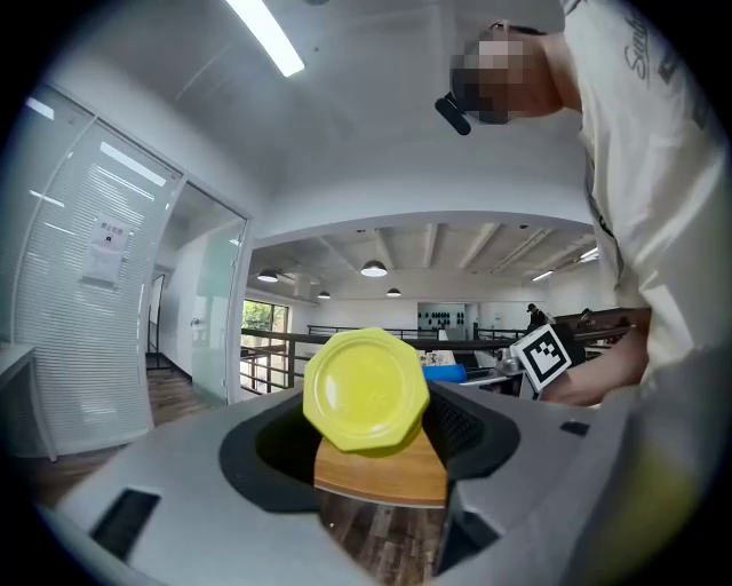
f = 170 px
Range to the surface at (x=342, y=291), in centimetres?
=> Seen from the camera, the surface at (x=342, y=291) lies at a depth of 713 cm.
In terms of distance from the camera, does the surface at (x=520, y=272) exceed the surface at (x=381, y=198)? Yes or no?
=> Yes.
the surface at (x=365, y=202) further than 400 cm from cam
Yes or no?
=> No.
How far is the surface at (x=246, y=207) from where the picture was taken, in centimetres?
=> The camera is separated from the surface at (x=246, y=207) by 183 cm.
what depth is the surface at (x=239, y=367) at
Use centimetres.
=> Along the camera's viewing axis, the surface at (x=239, y=367) is 168 cm out.
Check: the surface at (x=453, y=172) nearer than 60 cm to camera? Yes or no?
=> No.
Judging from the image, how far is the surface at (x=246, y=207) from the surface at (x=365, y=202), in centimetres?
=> Straight-line distance, the surface at (x=246, y=207) to the surface at (x=365, y=202): 157 cm.
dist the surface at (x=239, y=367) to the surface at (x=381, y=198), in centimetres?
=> The distance from the surface at (x=239, y=367) to the surface at (x=381, y=198) is 253 cm.
